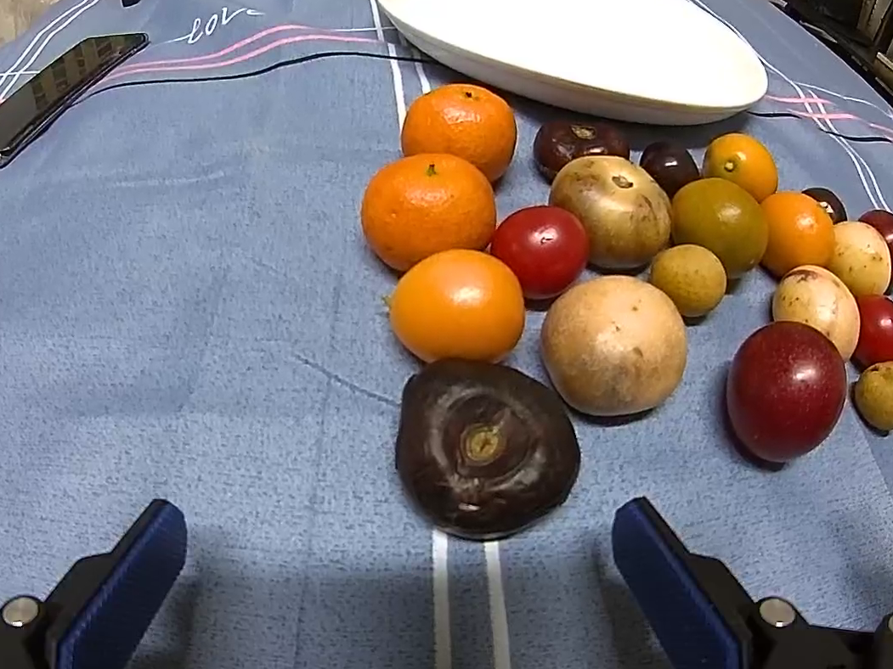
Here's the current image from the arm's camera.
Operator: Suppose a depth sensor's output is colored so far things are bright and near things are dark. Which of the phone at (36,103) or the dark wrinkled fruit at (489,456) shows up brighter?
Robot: the phone
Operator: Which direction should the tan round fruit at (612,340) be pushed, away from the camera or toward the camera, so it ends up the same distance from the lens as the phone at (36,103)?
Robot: away from the camera
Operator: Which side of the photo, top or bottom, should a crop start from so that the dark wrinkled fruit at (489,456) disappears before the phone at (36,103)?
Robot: bottom
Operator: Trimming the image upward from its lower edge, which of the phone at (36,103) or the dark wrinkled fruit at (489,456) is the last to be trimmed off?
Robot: the phone
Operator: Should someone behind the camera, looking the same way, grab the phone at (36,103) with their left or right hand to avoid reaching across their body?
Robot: left
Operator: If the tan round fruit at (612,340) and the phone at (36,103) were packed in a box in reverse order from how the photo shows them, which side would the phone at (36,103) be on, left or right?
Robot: right
